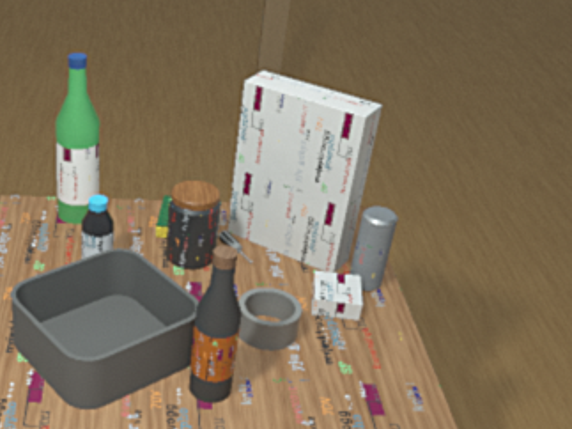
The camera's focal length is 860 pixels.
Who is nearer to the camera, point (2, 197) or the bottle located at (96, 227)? bottle located at (96, 227)
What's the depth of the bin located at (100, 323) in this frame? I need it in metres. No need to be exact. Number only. 1.3
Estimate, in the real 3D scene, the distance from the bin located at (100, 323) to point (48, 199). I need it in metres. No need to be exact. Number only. 0.4
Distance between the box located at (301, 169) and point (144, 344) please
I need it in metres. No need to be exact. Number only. 0.4
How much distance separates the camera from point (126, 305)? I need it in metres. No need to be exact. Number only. 1.3
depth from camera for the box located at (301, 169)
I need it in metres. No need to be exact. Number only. 1.4
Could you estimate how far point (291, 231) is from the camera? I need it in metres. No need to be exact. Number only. 1.5
